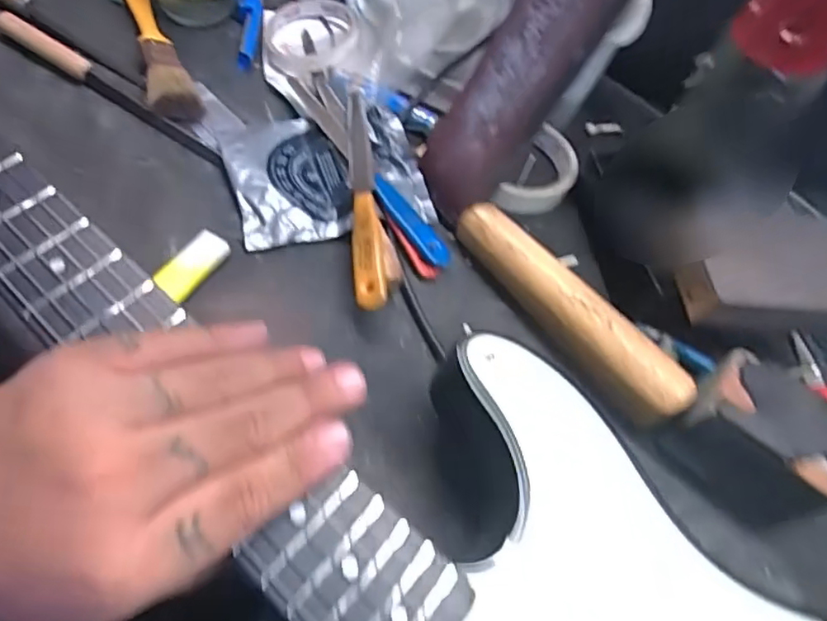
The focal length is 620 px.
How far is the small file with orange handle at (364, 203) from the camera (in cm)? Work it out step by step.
Edges: (353, 90), (373, 310)
Physical size ~ 14.9 cm
Apparent size = sqrt((373 - 353)**2 + (310 - 90)**2) = 221 px
Distance = focal length * physical size / apparent size = 620 * 14.9 / 221 = 41.8 cm
